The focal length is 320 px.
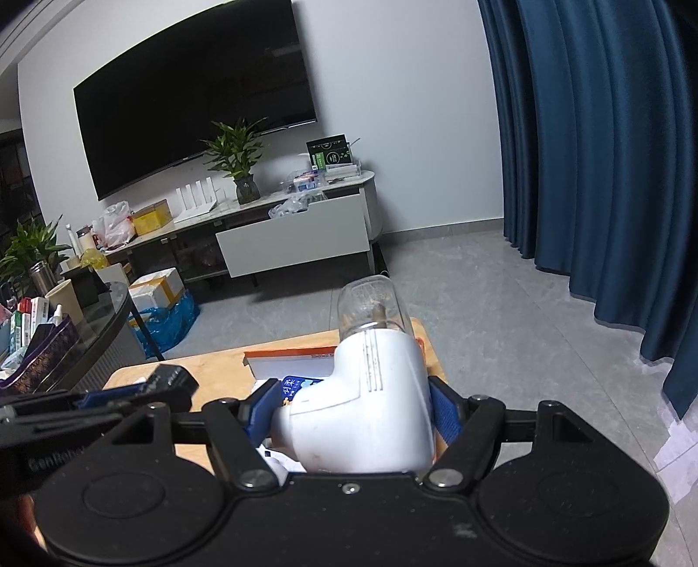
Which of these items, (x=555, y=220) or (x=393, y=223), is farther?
(x=393, y=223)

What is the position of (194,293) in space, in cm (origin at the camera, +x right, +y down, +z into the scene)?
(-87.9, -7.7, 164.1)

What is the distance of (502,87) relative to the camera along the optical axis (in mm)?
1105

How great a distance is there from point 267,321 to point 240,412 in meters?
1.26

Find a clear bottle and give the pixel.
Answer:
(372,307)

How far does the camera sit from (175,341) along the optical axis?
1.27 metres

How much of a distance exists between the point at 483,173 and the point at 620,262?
96.2cm

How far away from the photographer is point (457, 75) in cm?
123.2

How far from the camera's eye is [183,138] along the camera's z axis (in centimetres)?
134.3

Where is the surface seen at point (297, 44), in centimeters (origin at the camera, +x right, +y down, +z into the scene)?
(-26.5, -123.2, 113.4)

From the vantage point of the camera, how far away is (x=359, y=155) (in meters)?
1.50

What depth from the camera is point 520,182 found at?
1.25m

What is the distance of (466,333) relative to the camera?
3.382 ft

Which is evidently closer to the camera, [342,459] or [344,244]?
[342,459]

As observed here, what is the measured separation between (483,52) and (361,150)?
0.85m

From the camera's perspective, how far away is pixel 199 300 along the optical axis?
161.1 cm

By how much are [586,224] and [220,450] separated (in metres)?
1.24

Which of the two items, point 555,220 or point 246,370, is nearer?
point 246,370
